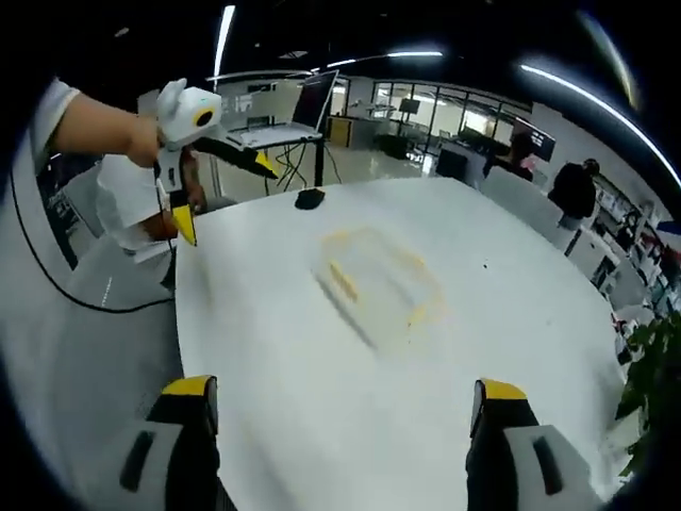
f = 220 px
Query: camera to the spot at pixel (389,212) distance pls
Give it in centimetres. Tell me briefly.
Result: 57.0 centimeters or so.
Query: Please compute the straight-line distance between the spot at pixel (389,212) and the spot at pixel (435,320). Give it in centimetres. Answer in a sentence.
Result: They're about 34.2 centimeters apart.
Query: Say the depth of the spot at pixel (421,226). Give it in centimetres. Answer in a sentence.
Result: The spot at pixel (421,226) sits about 53.4 centimeters away.
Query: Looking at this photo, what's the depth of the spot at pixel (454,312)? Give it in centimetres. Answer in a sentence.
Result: It's about 33.3 centimeters away.
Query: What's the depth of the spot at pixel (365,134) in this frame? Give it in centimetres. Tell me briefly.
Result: Roughly 441.9 centimeters from the viewpoint.
